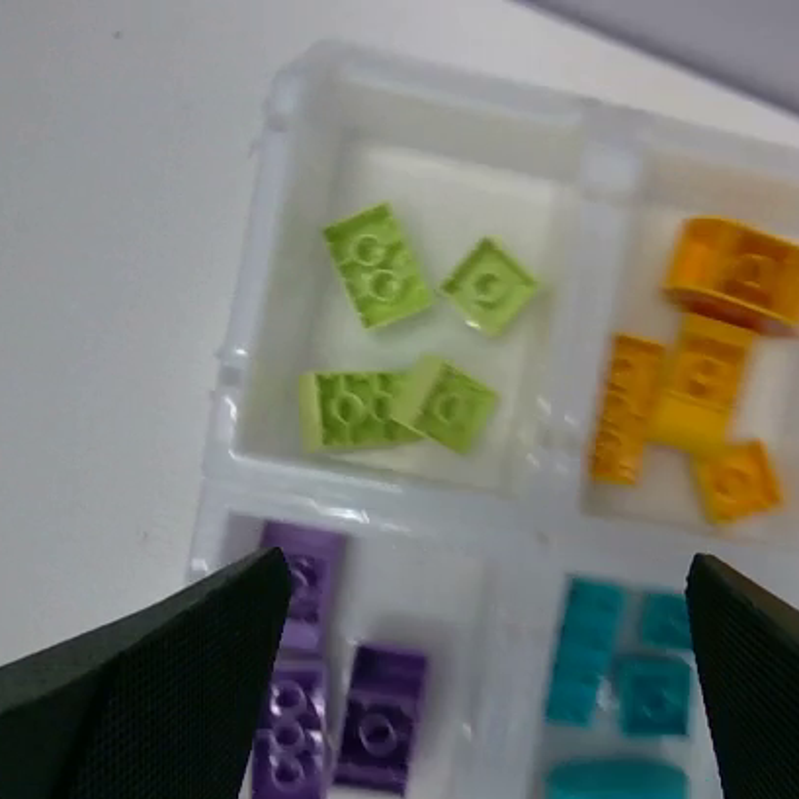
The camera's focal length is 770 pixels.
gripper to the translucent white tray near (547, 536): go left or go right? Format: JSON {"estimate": "right"}
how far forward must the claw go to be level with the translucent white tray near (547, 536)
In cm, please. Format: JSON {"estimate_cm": 8.3}
